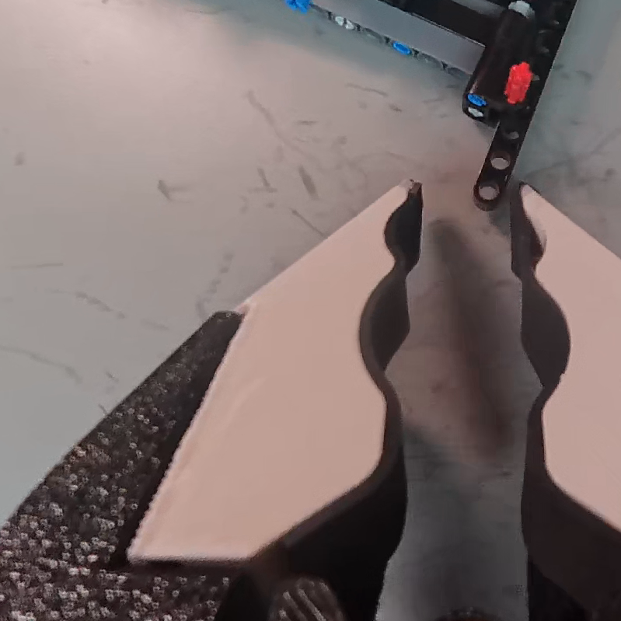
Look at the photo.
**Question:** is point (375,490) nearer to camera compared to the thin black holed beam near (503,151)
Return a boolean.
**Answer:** true

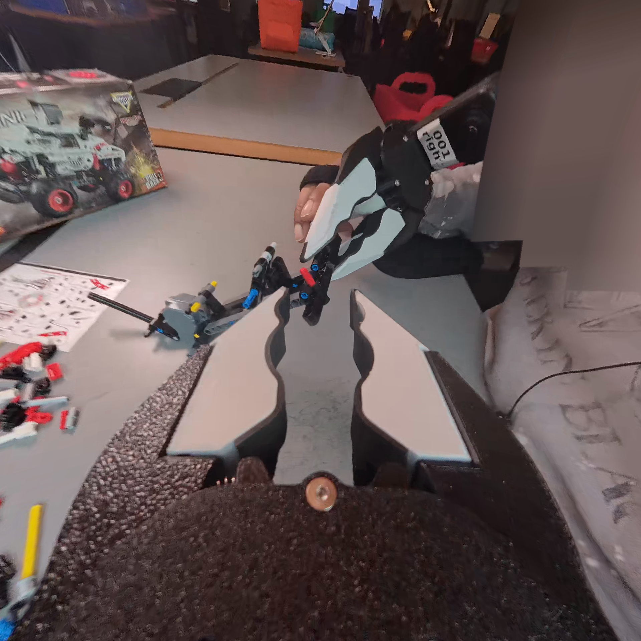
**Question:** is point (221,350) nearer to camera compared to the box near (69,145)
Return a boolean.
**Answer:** true

